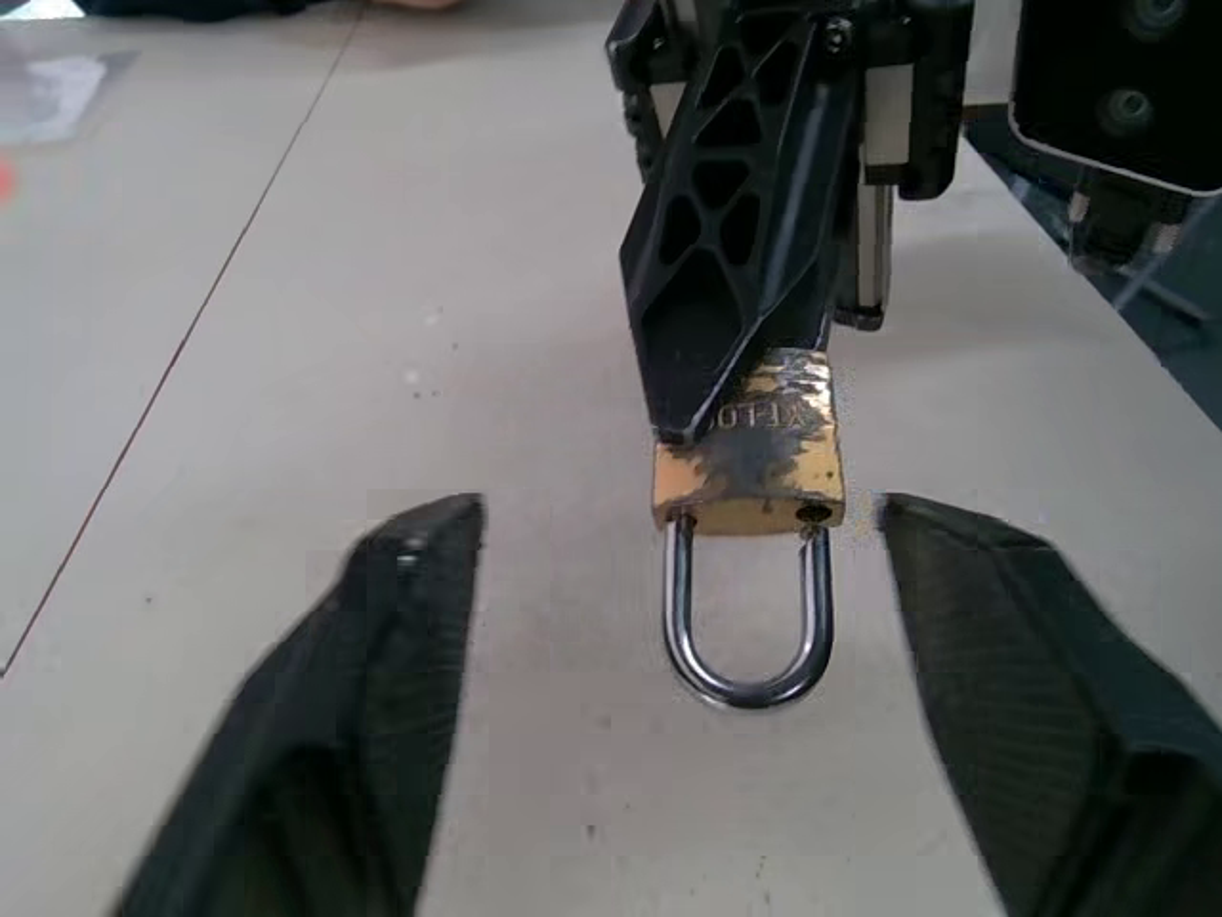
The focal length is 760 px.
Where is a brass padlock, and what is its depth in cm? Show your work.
Position in the image: (760, 476)
Opposite edges: (748, 375), (748, 707)
Apparent size = 707 − 375 = 332 px
Real size ≈ 4.2 cm
Distance = focal length × real size ÷ apparent size = 760 × 4.2 ÷ 332 = 9.6 cm
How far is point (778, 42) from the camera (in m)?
0.113
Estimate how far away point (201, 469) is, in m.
0.257
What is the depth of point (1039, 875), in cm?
6.7
